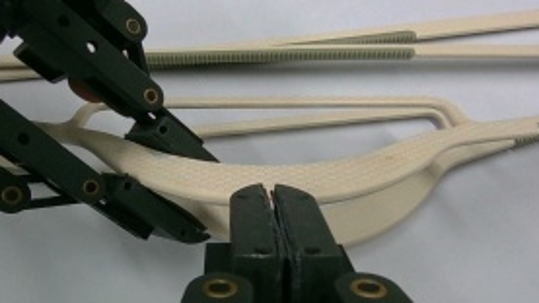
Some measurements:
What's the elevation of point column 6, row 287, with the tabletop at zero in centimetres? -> 0.0 centimeters
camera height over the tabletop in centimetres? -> 16.8 centimeters
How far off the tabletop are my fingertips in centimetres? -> 6.6 centimeters
